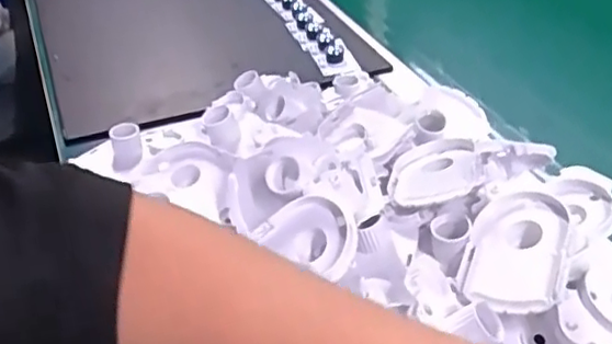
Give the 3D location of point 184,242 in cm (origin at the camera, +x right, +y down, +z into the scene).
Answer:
(-5.0, 2.9, 28.7)

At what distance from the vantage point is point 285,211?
0.448 meters

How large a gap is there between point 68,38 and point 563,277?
985mm

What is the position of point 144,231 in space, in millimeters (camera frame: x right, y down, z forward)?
(-67, 25, 287)

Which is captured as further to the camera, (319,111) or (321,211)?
(319,111)

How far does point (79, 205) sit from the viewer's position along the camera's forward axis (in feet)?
0.931

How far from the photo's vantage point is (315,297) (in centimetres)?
28.0

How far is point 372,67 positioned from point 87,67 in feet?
2.031

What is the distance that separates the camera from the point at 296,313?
0.919 ft

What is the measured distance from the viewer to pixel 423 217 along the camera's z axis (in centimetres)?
47.4

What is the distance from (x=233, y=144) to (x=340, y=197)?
0.507 feet

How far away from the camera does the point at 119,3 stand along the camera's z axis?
1.098 metres

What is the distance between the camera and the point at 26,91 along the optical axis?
3.696 ft

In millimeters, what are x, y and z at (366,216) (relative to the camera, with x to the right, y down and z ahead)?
(40, 29, 449)

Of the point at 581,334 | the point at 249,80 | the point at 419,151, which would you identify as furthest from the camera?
the point at 249,80

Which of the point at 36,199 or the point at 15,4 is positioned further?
the point at 15,4

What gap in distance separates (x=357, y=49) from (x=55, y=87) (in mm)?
616

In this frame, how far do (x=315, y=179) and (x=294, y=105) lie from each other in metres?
0.172

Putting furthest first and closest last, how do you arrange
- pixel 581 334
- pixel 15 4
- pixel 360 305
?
pixel 15 4
pixel 581 334
pixel 360 305

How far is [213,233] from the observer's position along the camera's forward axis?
0.954 feet

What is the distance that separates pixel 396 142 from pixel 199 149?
0.160m

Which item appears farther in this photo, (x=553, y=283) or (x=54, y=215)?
(x=553, y=283)

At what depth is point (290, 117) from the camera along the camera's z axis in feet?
1.965
